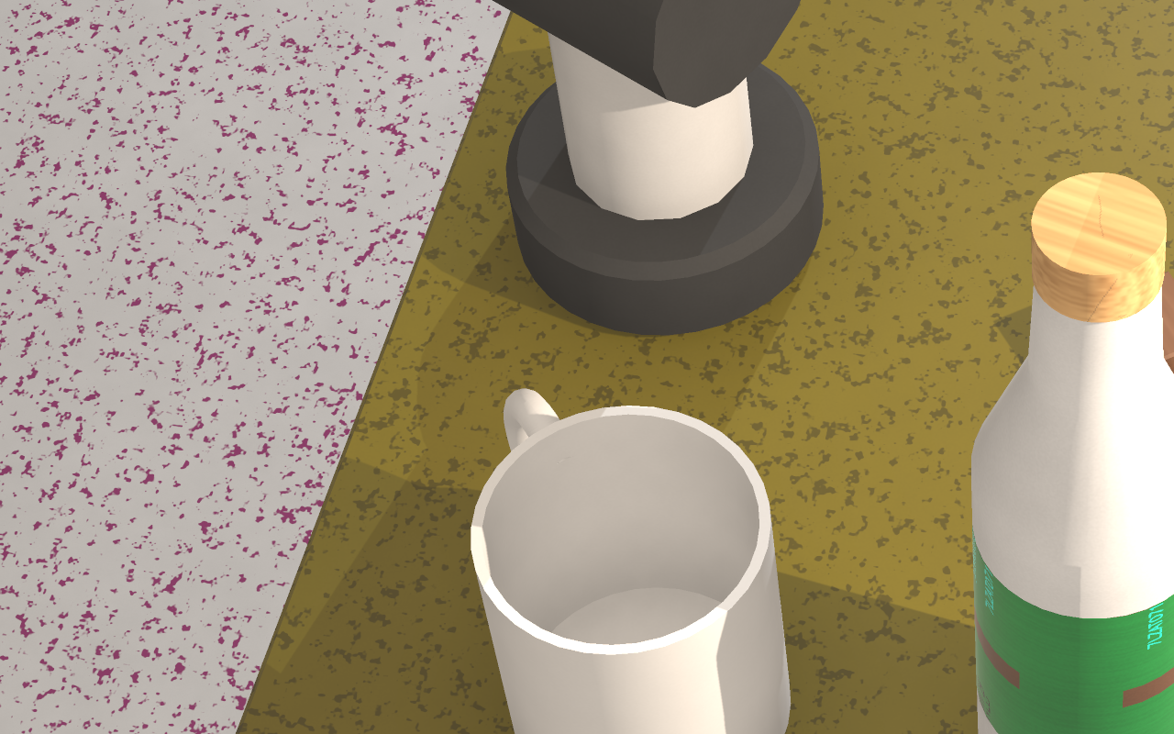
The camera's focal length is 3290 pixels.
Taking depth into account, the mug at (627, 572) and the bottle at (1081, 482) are 21 cm apart.
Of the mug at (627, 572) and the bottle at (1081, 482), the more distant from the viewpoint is the mug.
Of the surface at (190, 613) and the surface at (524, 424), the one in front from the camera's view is the surface at (524, 424).
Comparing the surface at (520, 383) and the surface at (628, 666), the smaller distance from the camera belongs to the surface at (628, 666).
